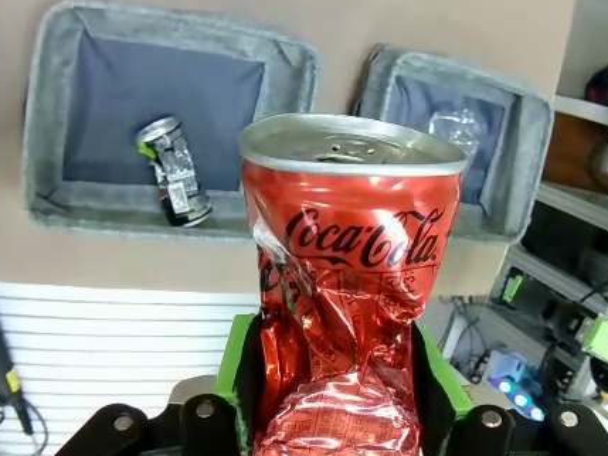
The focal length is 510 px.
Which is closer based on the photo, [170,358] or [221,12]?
[221,12]

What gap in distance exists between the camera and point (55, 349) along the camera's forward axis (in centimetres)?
73.8

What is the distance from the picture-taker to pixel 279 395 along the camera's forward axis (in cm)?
12.6

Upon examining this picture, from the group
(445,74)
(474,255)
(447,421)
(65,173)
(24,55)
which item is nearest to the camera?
(447,421)

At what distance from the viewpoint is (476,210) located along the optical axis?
758 millimetres

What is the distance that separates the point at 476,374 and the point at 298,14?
220.7 centimetres

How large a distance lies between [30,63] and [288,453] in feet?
1.64

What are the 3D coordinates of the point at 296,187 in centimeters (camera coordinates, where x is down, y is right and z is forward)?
(-0.8, -0.1, 10.8)

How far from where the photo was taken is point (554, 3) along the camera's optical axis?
0.69 m

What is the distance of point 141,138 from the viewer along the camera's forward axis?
510mm

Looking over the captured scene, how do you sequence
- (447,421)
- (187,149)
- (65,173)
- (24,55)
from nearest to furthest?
(447,421)
(24,55)
(65,173)
(187,149)

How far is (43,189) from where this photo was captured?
49.4 cm

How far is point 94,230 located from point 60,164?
93mm

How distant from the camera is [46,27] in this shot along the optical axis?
1.290ft

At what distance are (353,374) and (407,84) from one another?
577 millimetres

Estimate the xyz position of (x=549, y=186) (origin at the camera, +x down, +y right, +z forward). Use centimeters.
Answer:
(-15.6, 93.2, 180.6)

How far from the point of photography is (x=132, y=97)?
0.52 m

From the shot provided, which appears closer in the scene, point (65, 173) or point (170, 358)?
point (65, 173)

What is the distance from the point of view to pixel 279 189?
11.0 cm

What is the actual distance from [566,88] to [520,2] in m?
1.61

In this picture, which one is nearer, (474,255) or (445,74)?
(445,74)

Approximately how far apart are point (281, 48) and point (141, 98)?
163mm

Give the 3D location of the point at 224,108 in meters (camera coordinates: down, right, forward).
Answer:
(-0.134, -0.089, 0.564)
